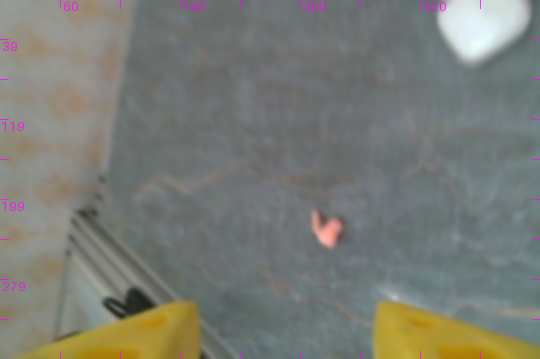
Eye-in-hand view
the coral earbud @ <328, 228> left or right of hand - Right.
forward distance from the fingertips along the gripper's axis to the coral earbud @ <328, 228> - 19.2 centimetres.
